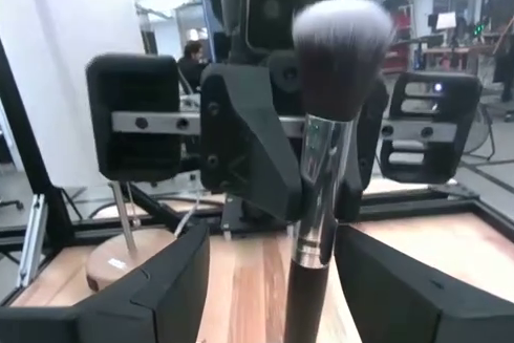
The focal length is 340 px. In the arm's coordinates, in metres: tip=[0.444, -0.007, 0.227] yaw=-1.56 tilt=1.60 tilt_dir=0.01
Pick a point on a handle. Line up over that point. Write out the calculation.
Handle: at (307, 301)
Spot straight below the gripper: (273, 235)
Offset right in the image ~ 0.010 m
Offset up in the image ~ -0.005 m
Image right, in the arm's axes = (cos(yaw), sin(yaw)) = (cos(-1.56), sin(-1.56)) = (0.011, -1.000)
Image up, in the arm's axes = (-sin(yaw), cos(yaw)) = (1.000, 0.011)
Move = offset right * image right + offset up * image up = 0.010 * (0.011, -1.000) + (-0.005) * (1.000, 0.011) = (-0.005, -0.010) m
Target = tip + move = (0.444, -0.007) + (-0.005, -0.010) = (0.439, -0.017) m
Distance to move = sqrt((-0.005)**2 + (-0.010)**2) = 0.011 m
Lined up to begin with (within 0.02 m)? 0.011 < 0.02, so yes
